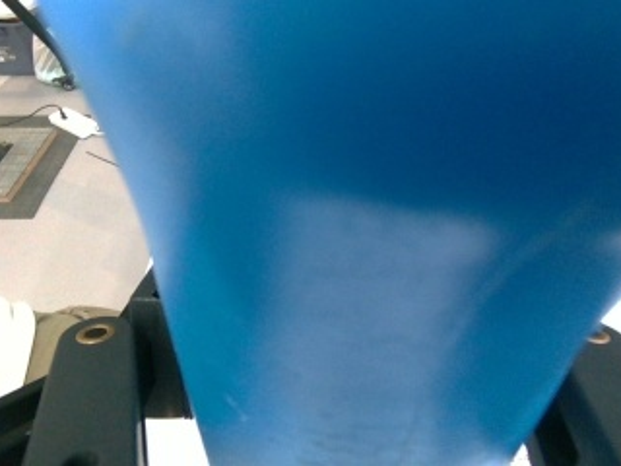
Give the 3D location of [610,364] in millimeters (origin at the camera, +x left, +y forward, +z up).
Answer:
(-47, 71, -21)

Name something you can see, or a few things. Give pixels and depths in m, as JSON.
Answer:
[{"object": "blue wall", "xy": [371, 195], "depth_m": 0.040}]

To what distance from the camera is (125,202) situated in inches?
50.22

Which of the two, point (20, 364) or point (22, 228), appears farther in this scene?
point (22, 228)

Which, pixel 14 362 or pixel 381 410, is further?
pixel 14 362

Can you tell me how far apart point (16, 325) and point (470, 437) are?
38.9cm

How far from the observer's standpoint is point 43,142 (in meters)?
1.436

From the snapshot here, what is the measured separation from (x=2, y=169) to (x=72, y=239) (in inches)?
17.61

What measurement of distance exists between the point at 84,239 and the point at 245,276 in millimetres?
1289

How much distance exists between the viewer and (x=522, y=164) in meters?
0.038

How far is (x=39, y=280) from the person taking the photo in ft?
3.468

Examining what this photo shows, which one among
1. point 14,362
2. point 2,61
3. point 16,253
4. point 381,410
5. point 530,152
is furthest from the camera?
point 2,61

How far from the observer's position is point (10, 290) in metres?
1.032

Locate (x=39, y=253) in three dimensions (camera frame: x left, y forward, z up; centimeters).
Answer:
(75.9, 112.1, -5.7)

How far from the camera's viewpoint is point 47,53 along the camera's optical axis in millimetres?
1675

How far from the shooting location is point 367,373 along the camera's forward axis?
5.7 cm

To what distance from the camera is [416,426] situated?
2.57 inches

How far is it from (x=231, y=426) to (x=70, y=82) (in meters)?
2.041
